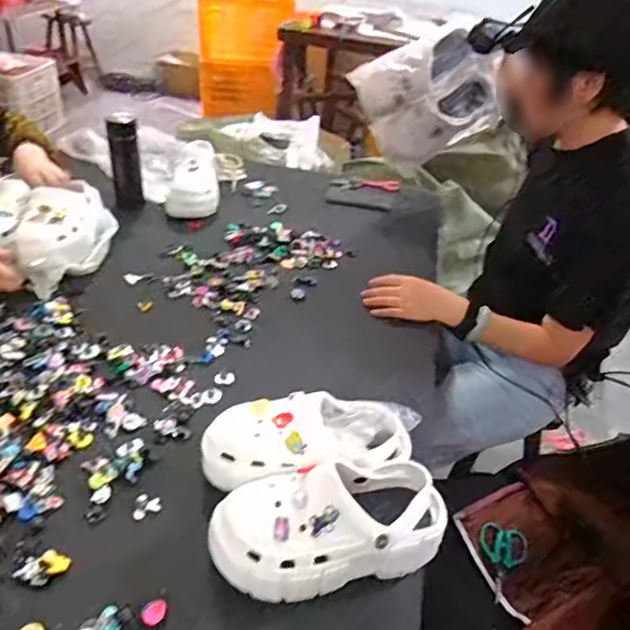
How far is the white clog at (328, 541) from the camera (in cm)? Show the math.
Endpoints: (209, 556), (443, 498)
True size ≈ 25.9 cm
Size in pixels = √((443 - 209)² + (556 - 498)²) = 241 px
Focal length ≈ 560 px
Distance from the camera = focal length × true size / size in pixels = 560 × 25.9 / 241 = 60.2 cm
